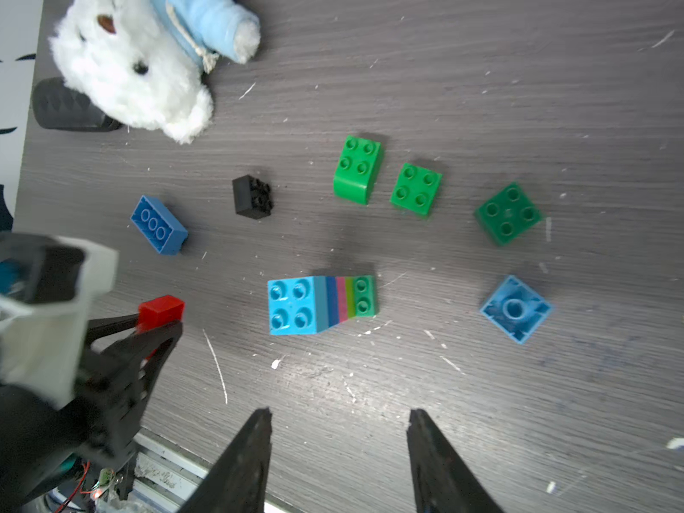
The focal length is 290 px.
Operator: Tell me the gap between the fingertips and the red brick located at x=161, y=307.
Robot: 0.231m
